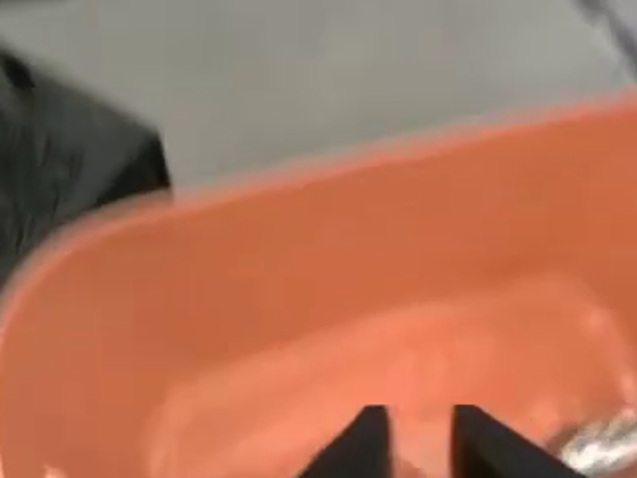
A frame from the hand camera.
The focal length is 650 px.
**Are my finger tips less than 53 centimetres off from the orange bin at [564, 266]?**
Yes

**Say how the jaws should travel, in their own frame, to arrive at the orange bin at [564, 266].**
9.0 centimetres to the right, 2.7 centimetres down, 21.6 centimetres forward

